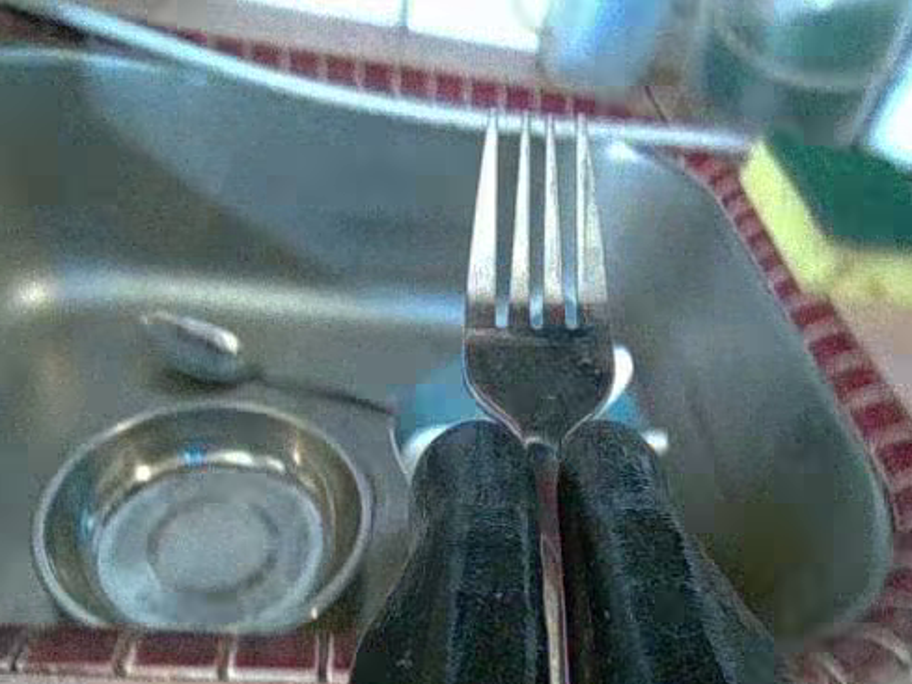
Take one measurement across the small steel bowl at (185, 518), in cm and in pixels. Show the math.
True span ≈ 14.6 cm
Edge pixels: (36, 518), (370, 518)
Apparent span = 370 − 36 = 334 px
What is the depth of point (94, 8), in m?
0.388
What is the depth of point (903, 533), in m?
0.233
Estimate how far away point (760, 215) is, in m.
0.350
